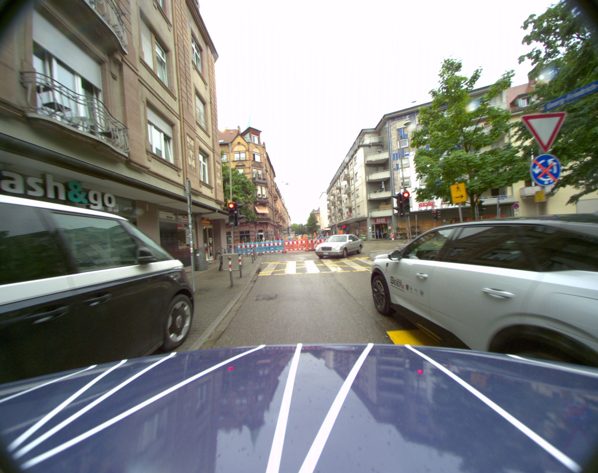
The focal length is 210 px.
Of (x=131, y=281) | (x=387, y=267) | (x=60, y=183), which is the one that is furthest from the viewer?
(x=60, y=183)

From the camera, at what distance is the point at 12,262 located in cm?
138

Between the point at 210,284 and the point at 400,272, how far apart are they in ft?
21.8

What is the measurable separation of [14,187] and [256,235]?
28.7 m

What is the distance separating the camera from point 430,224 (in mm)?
28031

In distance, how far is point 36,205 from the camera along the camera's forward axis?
4109mm

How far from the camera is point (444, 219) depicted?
27334mm

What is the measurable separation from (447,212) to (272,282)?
88.1 ft

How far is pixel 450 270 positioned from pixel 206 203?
13473mm

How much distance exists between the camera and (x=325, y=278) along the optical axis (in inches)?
315

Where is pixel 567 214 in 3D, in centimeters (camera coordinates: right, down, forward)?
(2907, -263, 2287)

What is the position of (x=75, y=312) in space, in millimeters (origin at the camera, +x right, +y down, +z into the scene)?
(-1763, 575, 1648)

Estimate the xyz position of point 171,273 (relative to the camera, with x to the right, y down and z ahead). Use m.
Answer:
(-1.93, 0.52, 3.15)

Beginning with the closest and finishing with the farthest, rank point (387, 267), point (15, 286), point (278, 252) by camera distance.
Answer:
1. point (15, 286)
2. point (387, 267)
3. point (278, 252)

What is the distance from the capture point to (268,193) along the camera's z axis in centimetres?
4167

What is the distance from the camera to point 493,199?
967 inches

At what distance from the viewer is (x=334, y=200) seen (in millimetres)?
57378

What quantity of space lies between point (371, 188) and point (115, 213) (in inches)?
1228

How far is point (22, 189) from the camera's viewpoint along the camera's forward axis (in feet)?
12.7

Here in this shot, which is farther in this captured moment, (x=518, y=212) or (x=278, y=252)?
(x=518, y=212)

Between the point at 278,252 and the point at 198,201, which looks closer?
the point at 198,201

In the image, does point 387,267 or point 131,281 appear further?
point 387,267

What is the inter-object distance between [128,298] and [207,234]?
42.1 ft
